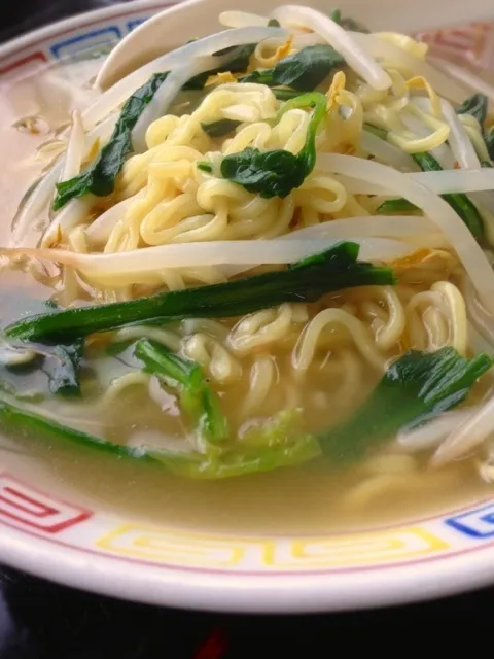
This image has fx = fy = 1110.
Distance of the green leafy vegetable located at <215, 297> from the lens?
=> Roughly 23 cm.
